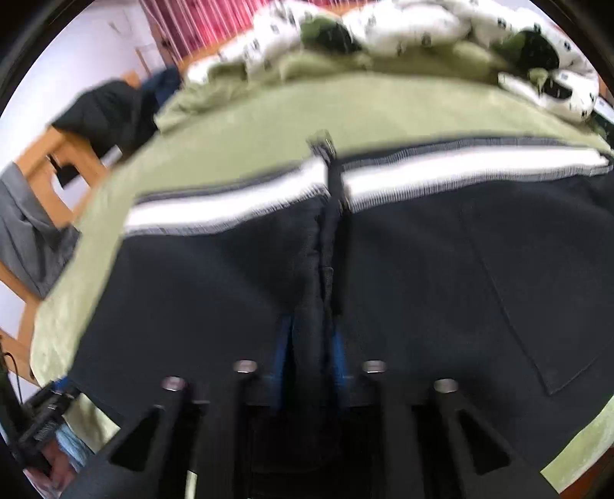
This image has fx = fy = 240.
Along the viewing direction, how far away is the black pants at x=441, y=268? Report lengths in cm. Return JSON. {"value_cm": 13.2}
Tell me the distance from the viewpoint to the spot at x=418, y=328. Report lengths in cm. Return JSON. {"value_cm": 11.9}
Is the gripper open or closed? Open
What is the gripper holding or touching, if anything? It seems to be touching dark fabric
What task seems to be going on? A dark garment laid out on a bed seems to be getting folded.
